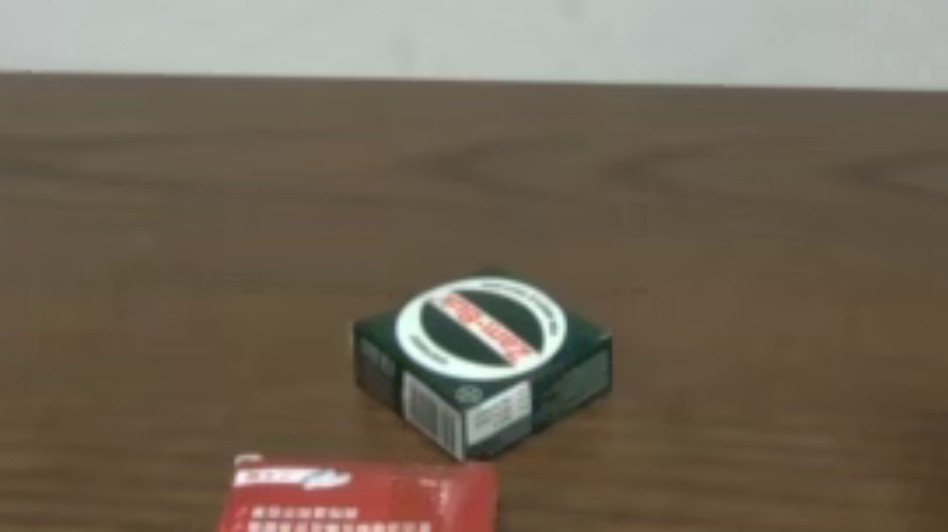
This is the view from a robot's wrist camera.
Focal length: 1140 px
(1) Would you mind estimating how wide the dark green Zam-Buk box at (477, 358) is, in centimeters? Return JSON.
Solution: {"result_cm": 6.7}
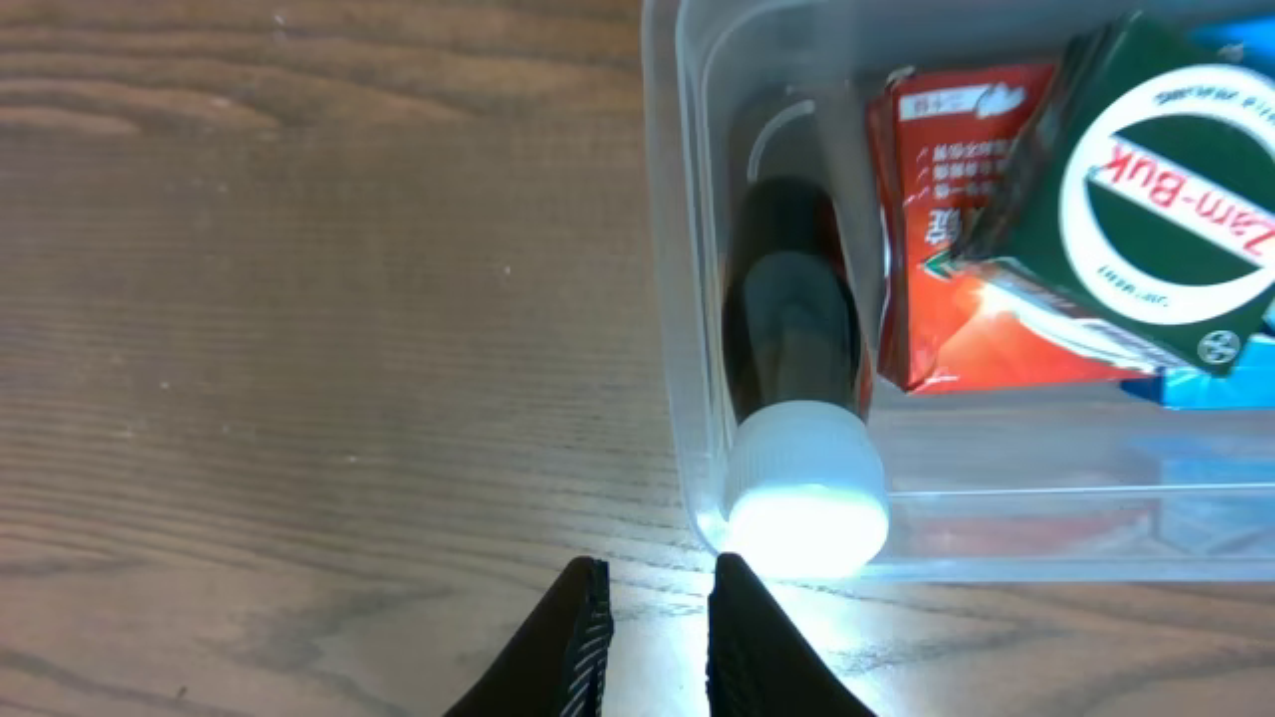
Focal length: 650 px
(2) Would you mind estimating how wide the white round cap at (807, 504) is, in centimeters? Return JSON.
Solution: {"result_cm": 2.9}
